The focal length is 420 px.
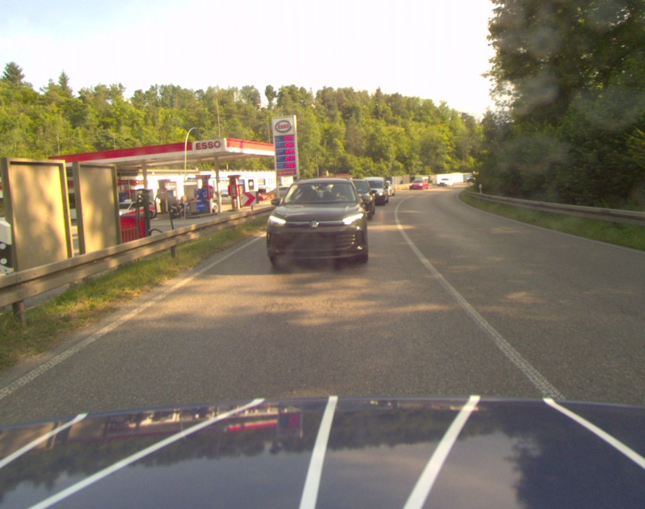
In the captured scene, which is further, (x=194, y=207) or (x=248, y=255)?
(x=194, y=207)

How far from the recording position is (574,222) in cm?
1236

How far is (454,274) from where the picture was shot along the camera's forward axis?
24.1 ft

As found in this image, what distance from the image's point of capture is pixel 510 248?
972 cm

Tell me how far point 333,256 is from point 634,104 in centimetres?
1431

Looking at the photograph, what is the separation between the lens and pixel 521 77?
2747cm

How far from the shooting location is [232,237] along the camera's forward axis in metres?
12.1

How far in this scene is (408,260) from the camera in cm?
863

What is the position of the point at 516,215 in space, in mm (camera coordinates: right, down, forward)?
(7745, -1569, 16387)

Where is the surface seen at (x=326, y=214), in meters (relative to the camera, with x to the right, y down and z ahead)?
(0.09, -0.73, 7.50)

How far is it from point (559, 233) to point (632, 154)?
11.1 feet

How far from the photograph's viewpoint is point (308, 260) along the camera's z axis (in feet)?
23.2

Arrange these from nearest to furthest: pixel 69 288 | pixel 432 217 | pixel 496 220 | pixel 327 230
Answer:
pixel 69 288
pixel 327 230
pixel 496 220
pixel 432 217

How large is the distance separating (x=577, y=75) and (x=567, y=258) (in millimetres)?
19070

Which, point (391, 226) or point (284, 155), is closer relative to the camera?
point (391, 226)

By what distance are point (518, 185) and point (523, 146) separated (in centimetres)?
203

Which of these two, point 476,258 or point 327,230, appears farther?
point 476,258

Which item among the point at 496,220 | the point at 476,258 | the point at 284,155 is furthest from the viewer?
the point at 284,155

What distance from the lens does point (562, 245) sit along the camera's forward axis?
395 inches

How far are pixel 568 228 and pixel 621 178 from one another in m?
3.88

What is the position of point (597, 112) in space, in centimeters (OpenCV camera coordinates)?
(964, -494, 1374)

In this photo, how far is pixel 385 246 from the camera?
10516mm

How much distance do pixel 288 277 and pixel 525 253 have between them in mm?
5261
